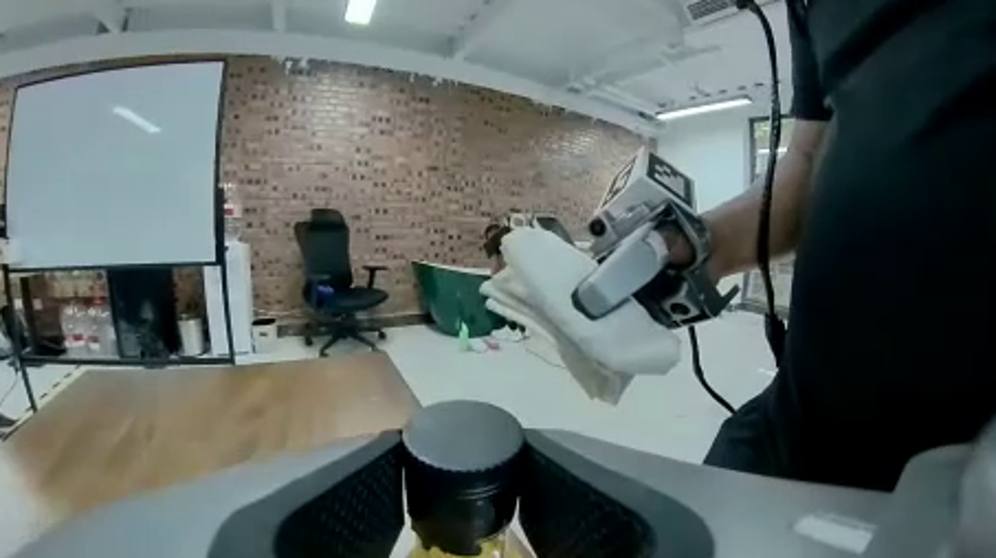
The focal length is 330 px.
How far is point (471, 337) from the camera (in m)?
2.943
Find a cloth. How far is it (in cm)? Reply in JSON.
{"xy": [561, 304], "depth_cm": 22.1}
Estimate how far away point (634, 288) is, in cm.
22.4
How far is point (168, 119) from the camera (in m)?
1.075
